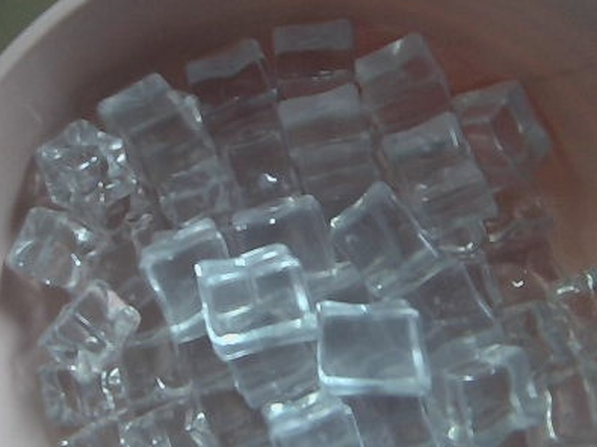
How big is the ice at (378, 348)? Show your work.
Physical size ≈ 2.7 cm
Endpoints: (319, 348), (422, 348)
Size in pixels = 422 − 319 = 103 px
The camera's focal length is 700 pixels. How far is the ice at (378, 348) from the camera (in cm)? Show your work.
Depth = focal length × physical size ÷ size in pixels = 700 × 2.7 ÷ 103 = 18.3 cm
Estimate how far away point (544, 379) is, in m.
0.191
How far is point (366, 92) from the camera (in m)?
0.193
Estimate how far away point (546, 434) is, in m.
0.192
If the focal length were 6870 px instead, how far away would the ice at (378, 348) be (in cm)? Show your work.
Depth = focal length × physical size ÷ size in pixels = 6870 × 2.7 ÷ 103 = 180.1 cm
